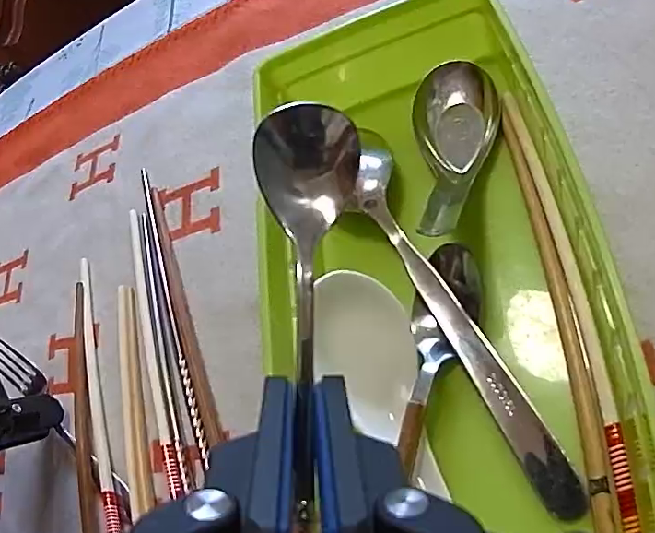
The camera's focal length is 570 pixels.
### Would you say point (557,161) sits under 80 mm away from the camera? (Y/N)
N

### Compute the depth of point (607,174) in camera coordinates. [millimetres] Leave out the unit.
208

### Has point (568,166) got more than 200 mm of space between it and the camera? (Y/N)
N

### distance camera point (473,97)
[millimetres] Leave out the unit.
238

### Is the camera more than 610 mm away from point (121,288)? (Y/N)
N

### Is point (89,337) further back in the scene than point (53,80)? (Y/N)
N

